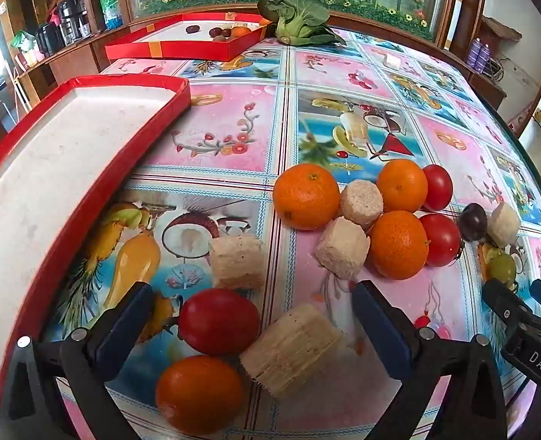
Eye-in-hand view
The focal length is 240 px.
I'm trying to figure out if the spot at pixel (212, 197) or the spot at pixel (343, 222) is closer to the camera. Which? The spot at pixel (343, 222)
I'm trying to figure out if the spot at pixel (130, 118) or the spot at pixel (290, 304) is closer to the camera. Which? The spot at pixel (290, 304)
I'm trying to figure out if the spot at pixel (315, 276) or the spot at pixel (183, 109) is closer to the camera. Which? The spot at pixel (315, 276)
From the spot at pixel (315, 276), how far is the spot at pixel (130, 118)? 208 mm
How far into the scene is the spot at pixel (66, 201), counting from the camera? 125 mm
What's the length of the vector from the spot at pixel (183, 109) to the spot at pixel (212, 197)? 97 mm
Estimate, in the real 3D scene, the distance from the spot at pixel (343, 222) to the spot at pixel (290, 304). 48 mm
